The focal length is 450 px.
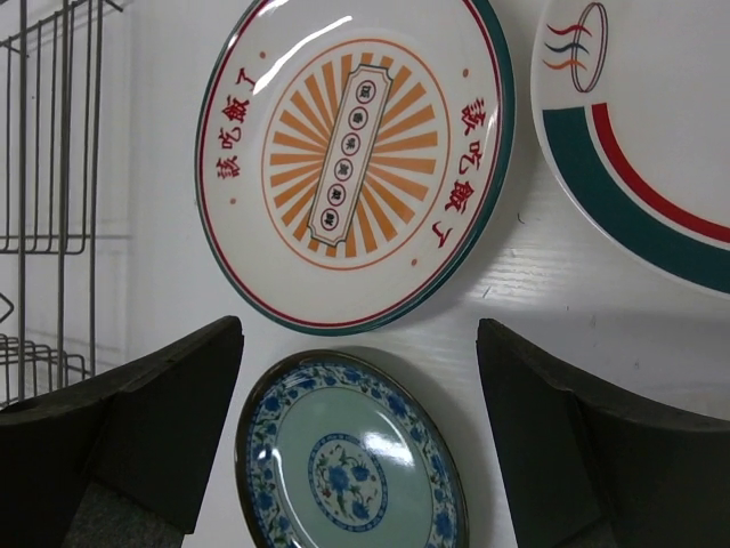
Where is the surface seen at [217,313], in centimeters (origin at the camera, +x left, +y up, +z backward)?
(10.9, -2.9, -30.9)

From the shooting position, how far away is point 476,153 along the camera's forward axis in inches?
7.88

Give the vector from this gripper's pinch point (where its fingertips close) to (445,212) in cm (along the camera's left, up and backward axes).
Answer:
(-3.9, 4.6, -6.2)

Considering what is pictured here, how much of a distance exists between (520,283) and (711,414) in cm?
8.4

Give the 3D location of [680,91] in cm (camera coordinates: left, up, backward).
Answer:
(-11.5, 6.7, -16.7)

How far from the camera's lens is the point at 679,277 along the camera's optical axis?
153mm

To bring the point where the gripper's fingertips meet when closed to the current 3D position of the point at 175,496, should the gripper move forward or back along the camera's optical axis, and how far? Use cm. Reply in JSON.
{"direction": "back", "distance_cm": 4.9}

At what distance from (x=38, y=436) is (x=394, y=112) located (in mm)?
209

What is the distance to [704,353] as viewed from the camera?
0.16 m

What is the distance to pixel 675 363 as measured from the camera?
0.17m

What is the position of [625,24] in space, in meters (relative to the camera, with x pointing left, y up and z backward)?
(-0.099, 0.098, -0.175)

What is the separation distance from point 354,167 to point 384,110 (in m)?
0.03

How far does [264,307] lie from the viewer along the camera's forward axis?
0.829 feet

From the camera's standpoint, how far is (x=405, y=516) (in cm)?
22.8

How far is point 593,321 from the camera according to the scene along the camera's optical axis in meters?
0.18

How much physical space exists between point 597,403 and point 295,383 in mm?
205

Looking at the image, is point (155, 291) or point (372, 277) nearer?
point (372, 277)

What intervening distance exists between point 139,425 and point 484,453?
16.6 cm

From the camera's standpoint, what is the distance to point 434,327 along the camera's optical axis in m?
0.22

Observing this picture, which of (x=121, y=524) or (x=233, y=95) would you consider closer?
(x=121, y=524)

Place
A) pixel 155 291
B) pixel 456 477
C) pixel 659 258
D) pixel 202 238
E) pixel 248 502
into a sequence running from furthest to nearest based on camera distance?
pixel 155 291 → pixel 202 238 → pixel 248 502 → pixel 456 477 → pixel 659 258

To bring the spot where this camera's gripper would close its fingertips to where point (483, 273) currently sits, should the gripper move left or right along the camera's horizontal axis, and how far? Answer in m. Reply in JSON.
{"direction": "right", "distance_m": 0.056}

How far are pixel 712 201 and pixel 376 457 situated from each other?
0.622ft

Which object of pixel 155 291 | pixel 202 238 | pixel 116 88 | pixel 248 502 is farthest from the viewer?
pixel 116 88

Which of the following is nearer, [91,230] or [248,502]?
[248,502]

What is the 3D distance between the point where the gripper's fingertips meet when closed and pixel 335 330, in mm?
79

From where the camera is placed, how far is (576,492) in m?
0.08
